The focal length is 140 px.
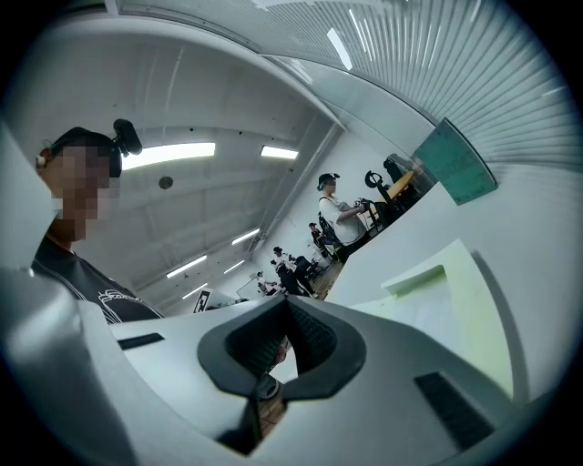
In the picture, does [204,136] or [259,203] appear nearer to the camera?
[204,136]

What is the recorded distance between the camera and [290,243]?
6.021 meters

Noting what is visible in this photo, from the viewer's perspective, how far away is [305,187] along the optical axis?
191.41 inches

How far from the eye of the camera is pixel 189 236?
12.630 ft

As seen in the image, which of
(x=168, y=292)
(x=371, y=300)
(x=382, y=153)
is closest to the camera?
(x=371, y=300)

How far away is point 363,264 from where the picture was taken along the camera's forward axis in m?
0.766

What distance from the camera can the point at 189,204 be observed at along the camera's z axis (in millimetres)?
3086

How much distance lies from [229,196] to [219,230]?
159.2 centimetres

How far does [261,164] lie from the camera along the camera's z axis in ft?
13.177

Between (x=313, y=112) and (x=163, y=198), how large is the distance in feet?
15.308

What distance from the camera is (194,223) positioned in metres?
3.699

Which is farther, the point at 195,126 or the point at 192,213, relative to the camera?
the point at 192,213

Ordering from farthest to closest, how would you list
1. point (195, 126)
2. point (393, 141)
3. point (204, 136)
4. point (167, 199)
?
point (167, 199)
point (204, 136)
point (195, 126)
point (393, 141)

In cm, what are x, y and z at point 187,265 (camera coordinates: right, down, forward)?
(-295.0, 101.1, 335.9)

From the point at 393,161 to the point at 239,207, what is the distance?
188.23 inches

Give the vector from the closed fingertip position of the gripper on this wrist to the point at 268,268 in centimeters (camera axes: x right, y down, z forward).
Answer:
(-112.1, 196.3, 684.0)

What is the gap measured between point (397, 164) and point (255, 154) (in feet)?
11.571

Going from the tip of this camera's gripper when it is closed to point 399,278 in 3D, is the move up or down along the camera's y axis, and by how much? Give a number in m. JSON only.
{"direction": "down", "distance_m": 0.074}

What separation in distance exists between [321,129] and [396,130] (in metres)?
3.282

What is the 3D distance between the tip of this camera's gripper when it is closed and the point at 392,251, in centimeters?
68.7

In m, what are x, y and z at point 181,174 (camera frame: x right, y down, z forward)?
(-2.311, -1.196, 2.378)

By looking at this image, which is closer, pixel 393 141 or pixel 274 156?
pixel 393 141

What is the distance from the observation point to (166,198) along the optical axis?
2.460 m

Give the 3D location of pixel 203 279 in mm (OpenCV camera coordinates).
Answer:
(-4177, 2409, 5820)

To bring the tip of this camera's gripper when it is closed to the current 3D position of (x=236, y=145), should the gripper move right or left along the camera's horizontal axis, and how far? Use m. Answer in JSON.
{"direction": "left", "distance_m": 1.277}

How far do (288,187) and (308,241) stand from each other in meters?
2.231

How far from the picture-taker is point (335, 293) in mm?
733
